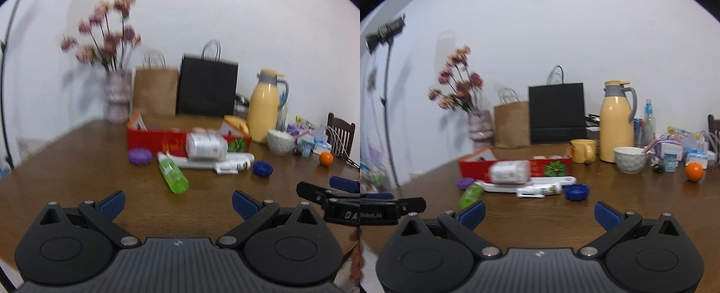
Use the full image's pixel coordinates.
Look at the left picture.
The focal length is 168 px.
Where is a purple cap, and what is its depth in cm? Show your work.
Position in the image: (139, 156)
Edges: (128, 156), (152, 156)
Apparent size = 152 - 128 = 24 px
Actual size ≈ 5.5 cm
Depth = focal length × actual size / apparent size = 168 × 5.5 / 24 = 38.5 cm
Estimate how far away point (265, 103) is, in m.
0.59
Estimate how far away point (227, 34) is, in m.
0.68
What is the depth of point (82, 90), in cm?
75.7
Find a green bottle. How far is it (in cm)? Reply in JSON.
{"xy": [173, 175], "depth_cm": 29.2}
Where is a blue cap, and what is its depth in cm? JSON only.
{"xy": [263, 168], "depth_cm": 36.6}
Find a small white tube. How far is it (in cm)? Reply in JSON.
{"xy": [233, 167], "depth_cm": 37.0}
